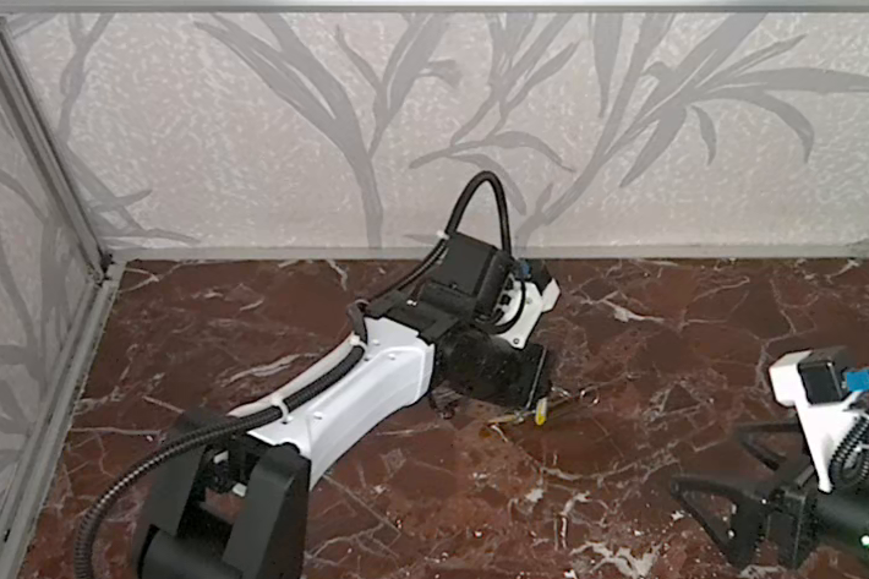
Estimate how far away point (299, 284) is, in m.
1.219
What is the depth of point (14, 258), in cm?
109.5
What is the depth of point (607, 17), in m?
1.028
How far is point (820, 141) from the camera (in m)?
1.158
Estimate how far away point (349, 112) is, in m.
1.111
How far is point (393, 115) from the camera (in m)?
1.125
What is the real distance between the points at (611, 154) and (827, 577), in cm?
57.2
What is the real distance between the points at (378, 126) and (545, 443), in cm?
44.6
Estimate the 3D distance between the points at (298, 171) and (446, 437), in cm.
41.0
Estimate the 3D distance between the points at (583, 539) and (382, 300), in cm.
38.9
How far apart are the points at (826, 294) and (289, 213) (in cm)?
73.7
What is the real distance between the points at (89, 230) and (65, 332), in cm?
14.2
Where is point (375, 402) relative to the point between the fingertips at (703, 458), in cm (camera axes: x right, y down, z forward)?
-25.0, -4.7, -4.4
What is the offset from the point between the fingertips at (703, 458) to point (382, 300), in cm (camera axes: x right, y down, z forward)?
-25.4, -12.4, 3.4
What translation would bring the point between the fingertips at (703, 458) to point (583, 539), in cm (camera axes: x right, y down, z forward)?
-6.5, 12.3, 26.7
